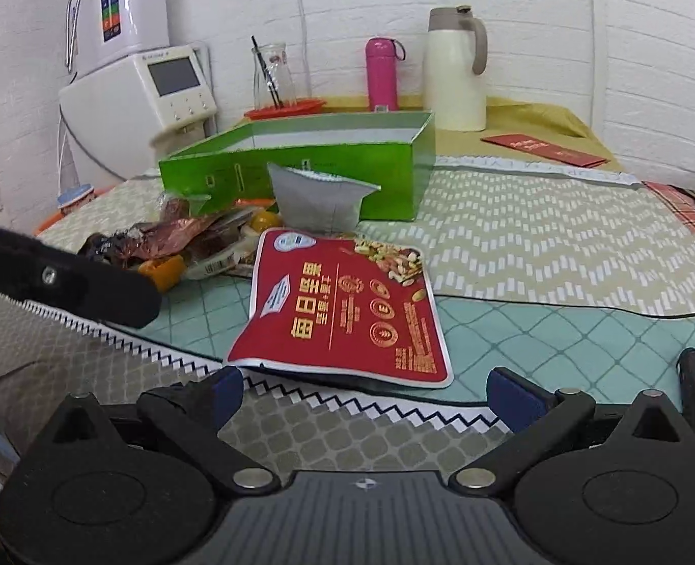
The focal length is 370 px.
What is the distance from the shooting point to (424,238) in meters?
0.302

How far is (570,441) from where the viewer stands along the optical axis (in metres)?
0.069

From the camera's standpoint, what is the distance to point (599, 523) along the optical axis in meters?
0.038

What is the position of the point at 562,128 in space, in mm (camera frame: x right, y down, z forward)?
(456, -328, 669)

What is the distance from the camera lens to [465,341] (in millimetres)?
197

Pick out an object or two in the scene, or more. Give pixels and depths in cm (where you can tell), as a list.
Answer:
- green box (315, 168)
- white appliance (137, 91): 72.8 cm
- pink flask (382, 74): 71.8 cm
- red envelope (544, 150): 52.6 cm
- flat red nut pouch (345, 305): 20.1 cm
- cream jug (455, 71): 63.1 cm

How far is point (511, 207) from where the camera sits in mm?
343

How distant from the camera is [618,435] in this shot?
60mm

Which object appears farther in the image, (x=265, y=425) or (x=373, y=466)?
(x=265, y=425)

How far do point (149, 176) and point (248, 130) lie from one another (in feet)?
0.837

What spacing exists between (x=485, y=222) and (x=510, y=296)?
0.351 ft

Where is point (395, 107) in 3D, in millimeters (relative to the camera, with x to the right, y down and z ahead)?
(102, -380, 763)

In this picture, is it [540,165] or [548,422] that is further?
[540,165]

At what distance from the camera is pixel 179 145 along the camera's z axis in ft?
2.935

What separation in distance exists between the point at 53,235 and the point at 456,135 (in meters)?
0.713

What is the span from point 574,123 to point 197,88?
934 millimetres

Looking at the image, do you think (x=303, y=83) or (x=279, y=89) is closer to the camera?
(x=279, y=89)

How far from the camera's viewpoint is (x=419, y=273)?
0.804 ft
